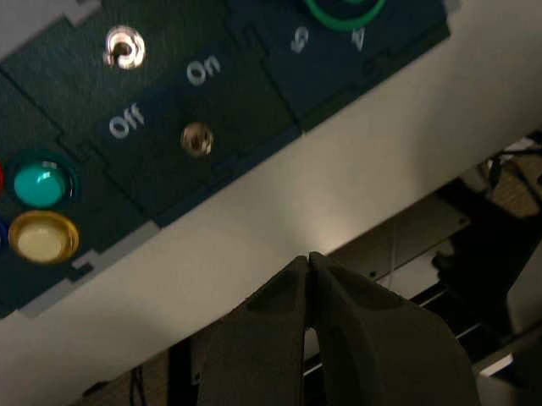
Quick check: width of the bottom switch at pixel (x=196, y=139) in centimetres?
1.7
